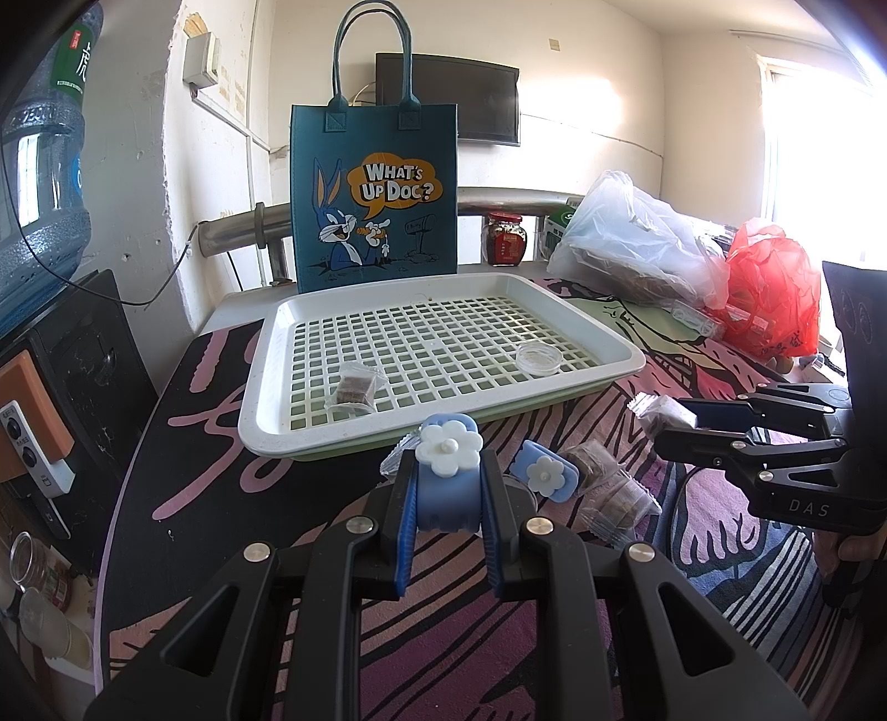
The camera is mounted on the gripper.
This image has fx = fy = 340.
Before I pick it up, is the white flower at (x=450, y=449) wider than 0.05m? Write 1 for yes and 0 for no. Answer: 0
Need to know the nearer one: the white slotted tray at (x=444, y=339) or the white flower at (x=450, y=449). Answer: the white flower
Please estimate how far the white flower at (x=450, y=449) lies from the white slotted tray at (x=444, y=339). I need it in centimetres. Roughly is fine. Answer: 23cm
